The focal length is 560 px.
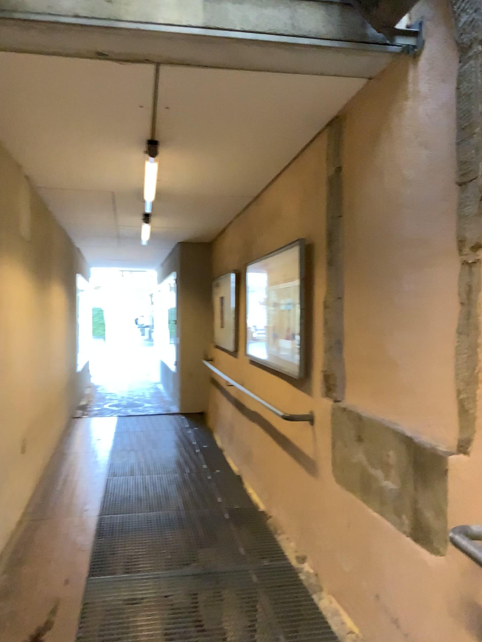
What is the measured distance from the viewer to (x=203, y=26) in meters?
2.17

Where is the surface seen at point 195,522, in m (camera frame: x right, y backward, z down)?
(-0.33, -3.97, 1.44)

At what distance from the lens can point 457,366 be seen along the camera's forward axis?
1866 millimetres

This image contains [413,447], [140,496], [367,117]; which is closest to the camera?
[413,447]

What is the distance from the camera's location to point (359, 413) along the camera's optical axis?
2.79 m

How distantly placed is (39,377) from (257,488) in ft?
6.74

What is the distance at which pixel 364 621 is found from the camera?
2567mm

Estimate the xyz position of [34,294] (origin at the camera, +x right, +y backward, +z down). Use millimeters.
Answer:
(-1646, -4429, -215)

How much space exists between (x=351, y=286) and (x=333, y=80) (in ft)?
3.31

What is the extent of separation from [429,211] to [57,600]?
8.63 ft

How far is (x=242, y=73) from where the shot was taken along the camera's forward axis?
2.44 m

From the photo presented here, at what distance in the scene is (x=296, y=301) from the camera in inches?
143

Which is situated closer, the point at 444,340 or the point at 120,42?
the point at 444,340

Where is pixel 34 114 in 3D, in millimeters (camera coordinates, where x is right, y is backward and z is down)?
(-1104, -2970, -1102)

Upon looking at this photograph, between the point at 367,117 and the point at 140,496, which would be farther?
the point at 140,496

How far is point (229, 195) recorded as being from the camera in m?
4.91

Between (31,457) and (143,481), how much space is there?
104 cm

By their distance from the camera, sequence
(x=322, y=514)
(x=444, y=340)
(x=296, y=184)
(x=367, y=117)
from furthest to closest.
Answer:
(x=296, y=184), (x=322, y=514), (x=367, y=117), (x=444, y=340)

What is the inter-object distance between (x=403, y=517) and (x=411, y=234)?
3.74ft

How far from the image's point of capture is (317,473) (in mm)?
3280

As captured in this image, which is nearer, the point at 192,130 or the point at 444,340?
the point at 444,340

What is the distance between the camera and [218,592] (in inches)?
117

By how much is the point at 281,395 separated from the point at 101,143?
2.08 m
